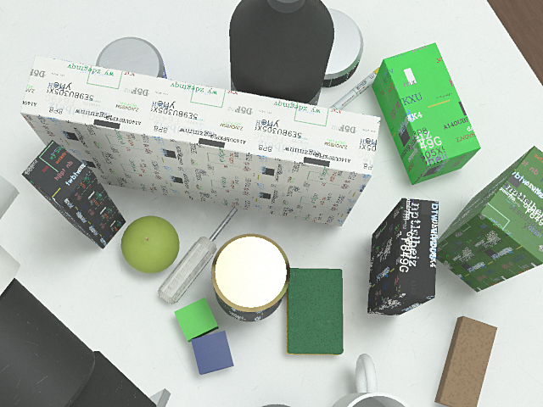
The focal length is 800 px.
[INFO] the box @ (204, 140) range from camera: 66.8 centimetres
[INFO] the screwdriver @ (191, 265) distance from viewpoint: 83.0 centimetres
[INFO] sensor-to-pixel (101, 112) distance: 67.0 centimetres
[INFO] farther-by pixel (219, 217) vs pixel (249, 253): 11.9 centimetres
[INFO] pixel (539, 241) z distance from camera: 67.5 centimetres
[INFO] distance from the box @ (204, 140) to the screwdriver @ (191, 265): 20.2 centimetres
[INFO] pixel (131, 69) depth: 77.3 centimetres
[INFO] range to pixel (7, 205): 41.8 centimetres
